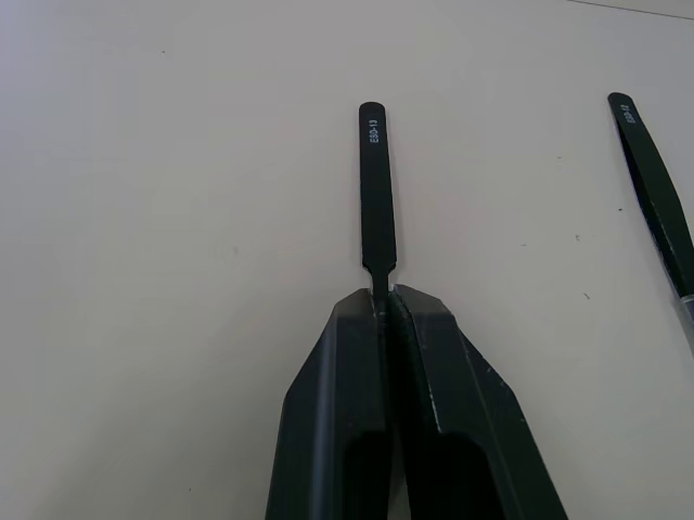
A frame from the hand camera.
By my estimate, point (475, 353) is 7 cm from the camera.
Looking at point (627, 203) and point (178, 333), what sits nearer the lens is point (178, 333).
Between point (178, 333) and point (632, 198), the distance is 13 cm.
Point (193, 455) sits 8 cm from the camera.
In the depth comparison of point (431, 308) and point (259, 255), the closer one is point (431, 308).
